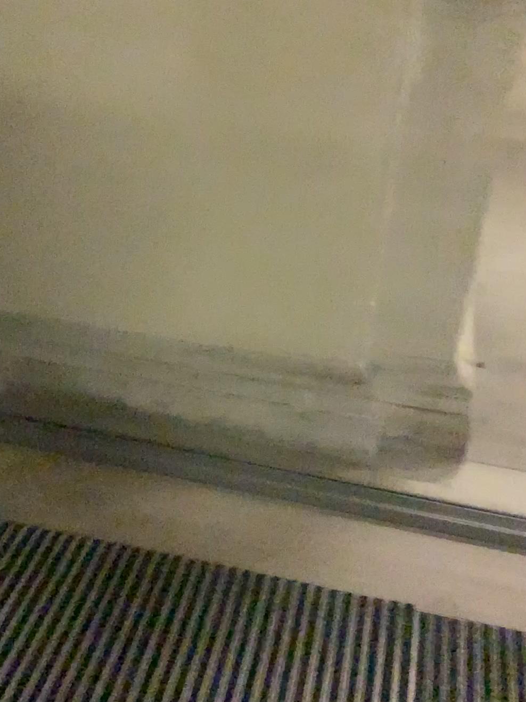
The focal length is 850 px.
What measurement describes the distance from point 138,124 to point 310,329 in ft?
2.21

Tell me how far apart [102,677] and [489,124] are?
1430 mm

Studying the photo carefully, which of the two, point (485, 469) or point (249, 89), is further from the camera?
point (485, 469)

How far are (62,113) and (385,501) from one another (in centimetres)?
125

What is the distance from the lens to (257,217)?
6.79 feet

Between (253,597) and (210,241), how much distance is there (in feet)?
2.81

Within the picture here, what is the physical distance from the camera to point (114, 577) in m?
1.89

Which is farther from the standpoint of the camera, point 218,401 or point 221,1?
point 218,401

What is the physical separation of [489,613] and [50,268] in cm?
138

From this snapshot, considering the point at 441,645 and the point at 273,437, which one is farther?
the point at 273,437

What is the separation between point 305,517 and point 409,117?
979 millimetres

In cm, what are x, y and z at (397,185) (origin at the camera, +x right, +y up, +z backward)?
(33, 40, -204)

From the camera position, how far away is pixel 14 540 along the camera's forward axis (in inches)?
76.9

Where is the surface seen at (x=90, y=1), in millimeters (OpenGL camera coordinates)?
(-395, 798, -1872)

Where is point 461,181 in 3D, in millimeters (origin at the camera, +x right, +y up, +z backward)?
(470, 402, -2003)

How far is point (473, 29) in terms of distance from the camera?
1.82 metres

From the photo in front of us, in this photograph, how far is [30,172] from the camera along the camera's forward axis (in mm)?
2137

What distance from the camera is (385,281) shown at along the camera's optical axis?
7.10ft

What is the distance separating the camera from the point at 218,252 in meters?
2.14

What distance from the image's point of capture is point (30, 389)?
2401mm

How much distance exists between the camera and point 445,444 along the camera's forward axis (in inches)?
91.6
